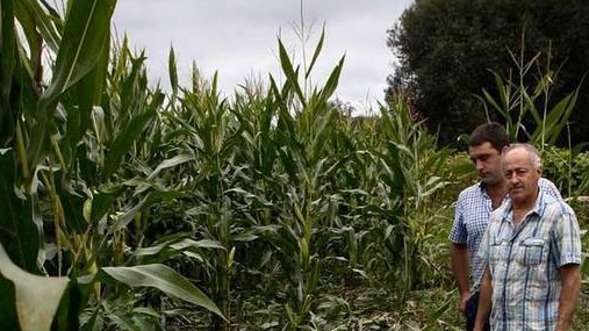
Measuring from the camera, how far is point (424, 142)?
5.74m

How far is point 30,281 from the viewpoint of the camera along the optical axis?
0.78 m

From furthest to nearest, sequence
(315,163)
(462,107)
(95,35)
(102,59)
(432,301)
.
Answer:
(462,107) > (432,301) > (315,163) > (102,59) > (95,35)

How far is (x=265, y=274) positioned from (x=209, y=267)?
1.97 ft

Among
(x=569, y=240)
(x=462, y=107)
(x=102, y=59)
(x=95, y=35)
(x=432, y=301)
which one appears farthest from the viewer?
(x=462, y=107)

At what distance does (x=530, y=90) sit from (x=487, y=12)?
3.42 meters

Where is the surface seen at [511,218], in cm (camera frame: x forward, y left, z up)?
(299, -93, -23)

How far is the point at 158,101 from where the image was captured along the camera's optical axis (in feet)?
10.3

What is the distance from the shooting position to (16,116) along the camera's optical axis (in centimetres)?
126

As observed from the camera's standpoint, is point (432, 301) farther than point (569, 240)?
Yes

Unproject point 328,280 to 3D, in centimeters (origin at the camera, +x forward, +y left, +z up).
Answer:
(573, -28, -95)

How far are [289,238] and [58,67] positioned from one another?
131 inches

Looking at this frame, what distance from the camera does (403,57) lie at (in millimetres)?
22308

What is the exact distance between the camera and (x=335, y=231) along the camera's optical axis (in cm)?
468

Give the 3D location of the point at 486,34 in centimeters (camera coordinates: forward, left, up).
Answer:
(2049, -563, 386)

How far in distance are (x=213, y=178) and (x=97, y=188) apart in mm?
1932

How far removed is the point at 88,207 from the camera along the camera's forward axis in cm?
224

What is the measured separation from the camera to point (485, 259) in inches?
135

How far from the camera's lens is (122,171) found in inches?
154

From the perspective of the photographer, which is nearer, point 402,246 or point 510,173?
point 510,173

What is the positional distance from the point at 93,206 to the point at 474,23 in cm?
1960

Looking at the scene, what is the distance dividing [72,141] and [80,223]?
350mm

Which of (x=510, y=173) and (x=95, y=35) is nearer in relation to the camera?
(x=95, y=35)
